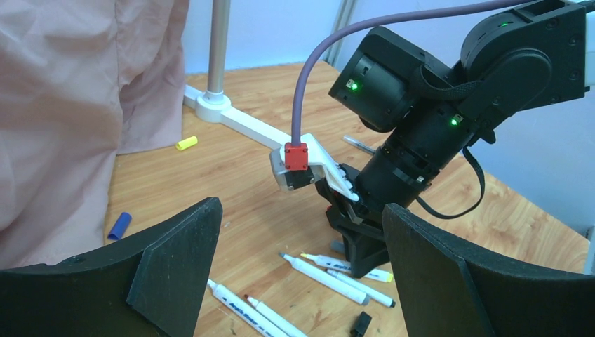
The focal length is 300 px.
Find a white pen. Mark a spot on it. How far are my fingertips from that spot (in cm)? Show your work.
Where the fingertips would meet: pixel (301, 209), depth ≈ 14.9 cm
White pen: pixel (353, 294), depth ≈ 33.0 cm
Forward = object depth − fingertip depth = 33.0 − 14.9 = 18.1 cm
Right of the fingertips ≈ 5.7 cm
Down from the fingertips ≈ 11.6 cm
Total distance = √(forward² + right² + down²) = √(18.1² + 5.7² + 11.6²) = 22.2 cm
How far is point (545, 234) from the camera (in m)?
0.514
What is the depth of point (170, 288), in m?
0.096
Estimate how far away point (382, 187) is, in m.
0.271
